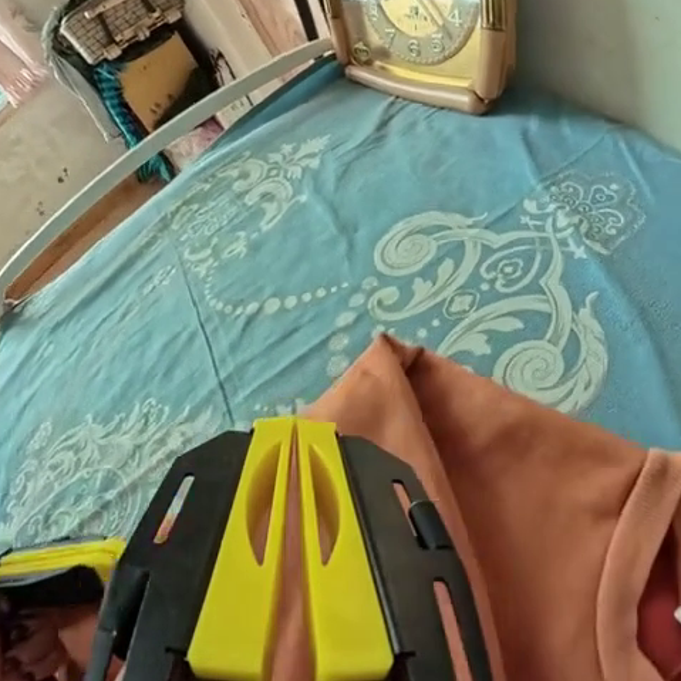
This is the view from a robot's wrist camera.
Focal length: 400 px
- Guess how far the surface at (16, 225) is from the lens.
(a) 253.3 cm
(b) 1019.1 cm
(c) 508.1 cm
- (a)
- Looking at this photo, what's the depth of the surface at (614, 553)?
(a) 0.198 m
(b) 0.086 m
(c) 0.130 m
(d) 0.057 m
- (a)
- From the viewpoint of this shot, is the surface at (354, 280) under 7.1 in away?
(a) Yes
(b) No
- (b)
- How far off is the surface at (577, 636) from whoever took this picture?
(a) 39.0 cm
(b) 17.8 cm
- (b)
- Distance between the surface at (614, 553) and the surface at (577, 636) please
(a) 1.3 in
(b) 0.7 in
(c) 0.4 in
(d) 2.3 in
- (d)
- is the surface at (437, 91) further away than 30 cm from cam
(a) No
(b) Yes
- (b)
